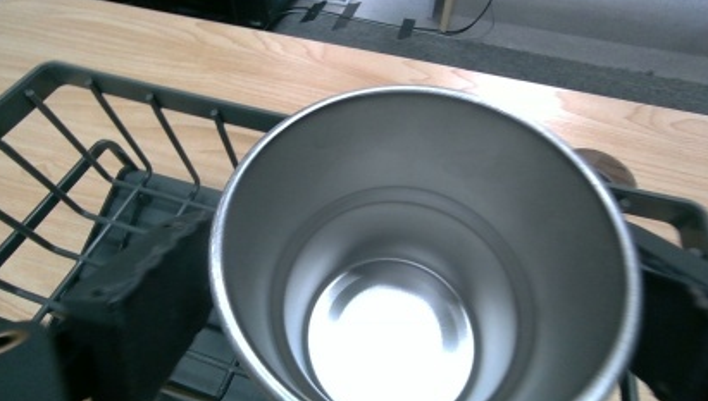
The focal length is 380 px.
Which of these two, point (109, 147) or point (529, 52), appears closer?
point (109, 147)

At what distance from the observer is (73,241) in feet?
0.72

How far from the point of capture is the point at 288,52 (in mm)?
321

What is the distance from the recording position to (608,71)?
4.227 ft

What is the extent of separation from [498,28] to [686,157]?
54.59 inches

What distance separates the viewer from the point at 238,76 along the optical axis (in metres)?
0.30

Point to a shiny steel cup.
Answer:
(422, 253)

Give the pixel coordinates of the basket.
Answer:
(74, 147)

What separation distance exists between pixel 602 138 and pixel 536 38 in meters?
1.37

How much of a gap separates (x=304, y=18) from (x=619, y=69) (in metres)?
1.18

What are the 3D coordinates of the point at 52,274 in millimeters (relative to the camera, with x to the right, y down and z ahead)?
(-167, 41, 207)

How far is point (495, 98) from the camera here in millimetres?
284

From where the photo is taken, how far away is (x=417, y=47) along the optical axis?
1.37m

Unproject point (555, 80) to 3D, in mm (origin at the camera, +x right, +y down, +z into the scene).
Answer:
(690, -413, 1267)

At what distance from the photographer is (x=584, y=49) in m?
1.36

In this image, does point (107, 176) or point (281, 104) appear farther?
point (281, 104)

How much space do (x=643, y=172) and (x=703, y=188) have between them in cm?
3.4

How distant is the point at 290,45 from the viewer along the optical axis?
1.072ft

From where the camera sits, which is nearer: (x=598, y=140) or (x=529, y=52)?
(x=598, y=140)
